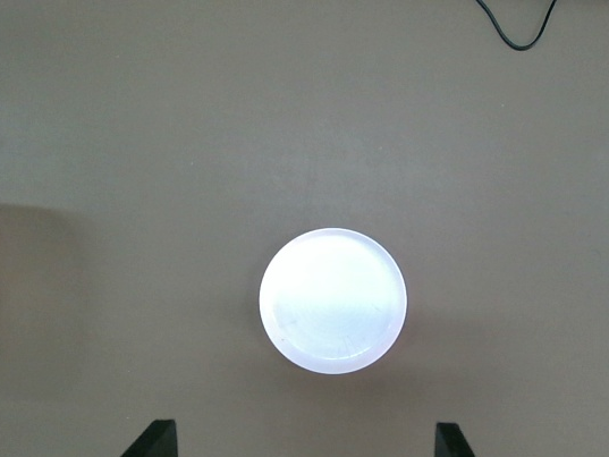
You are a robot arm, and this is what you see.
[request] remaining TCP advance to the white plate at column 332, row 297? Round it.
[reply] about 0.41 meters
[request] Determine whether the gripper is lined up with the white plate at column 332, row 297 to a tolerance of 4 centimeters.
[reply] yep
